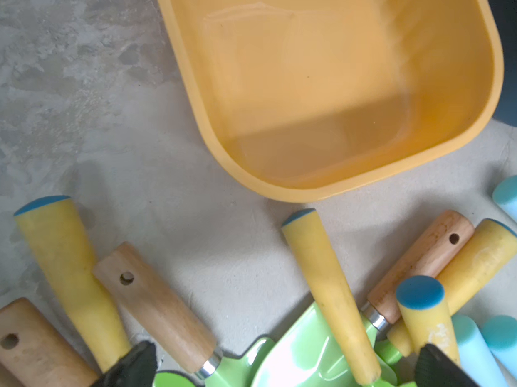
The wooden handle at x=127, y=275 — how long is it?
7.7 cm
